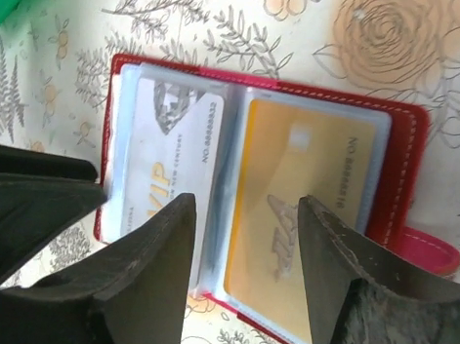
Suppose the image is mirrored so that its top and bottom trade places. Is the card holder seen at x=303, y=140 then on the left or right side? right
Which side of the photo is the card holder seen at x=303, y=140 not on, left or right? left
